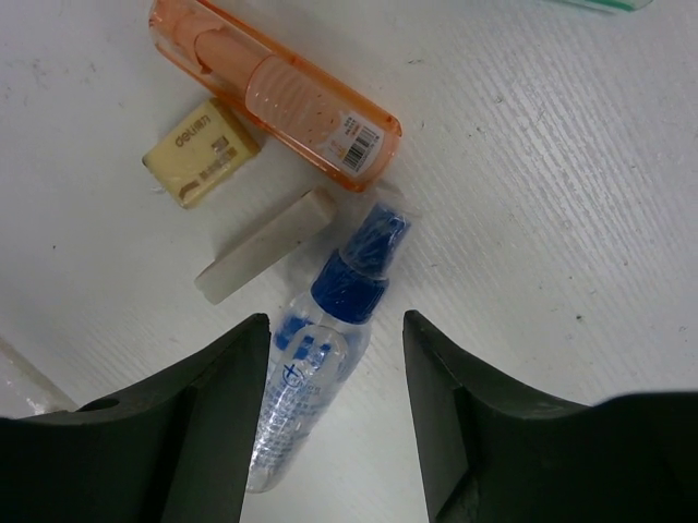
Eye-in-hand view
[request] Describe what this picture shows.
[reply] Two black gripper fingers are seen over a white surface holding a clear spray bottle with a blue top, a pale stick-shaped piece, a yellow eraser and a see-through orange container with a barcode label.
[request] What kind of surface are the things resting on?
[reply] A white, slightly marked flat surface
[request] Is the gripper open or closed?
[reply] The gripper is open, with a gap between its two black fingers.
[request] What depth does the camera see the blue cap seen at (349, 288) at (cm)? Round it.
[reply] Approximately 14 centimetres.
